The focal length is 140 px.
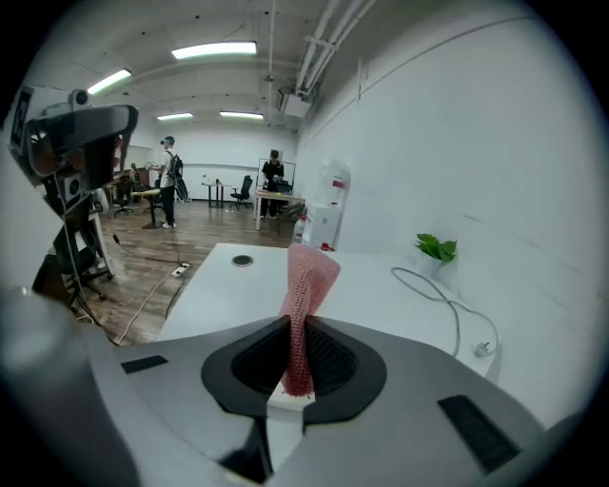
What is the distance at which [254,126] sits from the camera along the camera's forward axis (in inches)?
157.83

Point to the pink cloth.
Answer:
[306, 277]

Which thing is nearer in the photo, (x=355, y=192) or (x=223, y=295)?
(x=223, y=295)

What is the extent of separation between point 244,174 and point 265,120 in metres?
1.970

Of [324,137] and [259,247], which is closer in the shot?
[259,247]

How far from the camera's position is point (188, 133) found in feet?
11.539

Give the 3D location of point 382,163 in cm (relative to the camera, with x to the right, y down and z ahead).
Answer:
(59.2, -61.5, 92.7)

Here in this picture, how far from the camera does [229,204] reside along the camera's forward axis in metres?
4.729

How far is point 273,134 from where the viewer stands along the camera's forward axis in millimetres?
4231

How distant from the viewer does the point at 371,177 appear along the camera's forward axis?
3.479ft

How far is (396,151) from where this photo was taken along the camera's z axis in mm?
778

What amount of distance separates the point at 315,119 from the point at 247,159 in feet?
9.211

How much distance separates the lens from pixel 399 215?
2.630 feet

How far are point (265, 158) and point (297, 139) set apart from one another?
4.344 ft

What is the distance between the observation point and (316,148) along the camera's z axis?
97.34 inches

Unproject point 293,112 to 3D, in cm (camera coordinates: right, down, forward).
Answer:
(-24.6, -327.2, 284.1)

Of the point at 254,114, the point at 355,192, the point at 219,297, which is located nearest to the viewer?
the point at 219,297

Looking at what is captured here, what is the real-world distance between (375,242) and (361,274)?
63.7 cm
